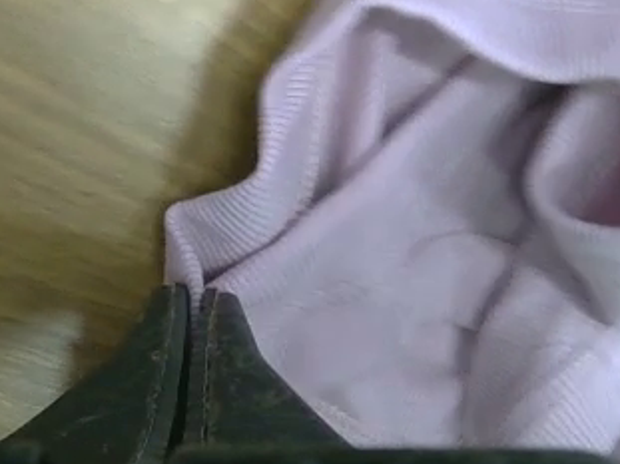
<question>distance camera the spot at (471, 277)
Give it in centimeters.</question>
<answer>Looking through the camera, the spot at (471, 277) is about 18.2 cm away.</answer>
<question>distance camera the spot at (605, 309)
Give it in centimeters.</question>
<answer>Looking through the camera, the spot at (605, 309) is about 17.2 cm away.</answer>
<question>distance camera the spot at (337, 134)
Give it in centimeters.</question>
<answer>Looking through the camera, the spot at (337, 134) is about 15.8 cm away.</answer>
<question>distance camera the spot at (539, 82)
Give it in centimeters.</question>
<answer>Looking through the camera, the spot at (539, 82) is about 16.9 cm away.</answer>
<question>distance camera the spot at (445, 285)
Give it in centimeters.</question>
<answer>Looking through the camera, the spot at (445, 285) is about 18.1 cm away.</answer>
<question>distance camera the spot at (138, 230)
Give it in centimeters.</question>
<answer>Looking through the camera, the spot at (138, 230) is about 15.8 cm away.</answer>
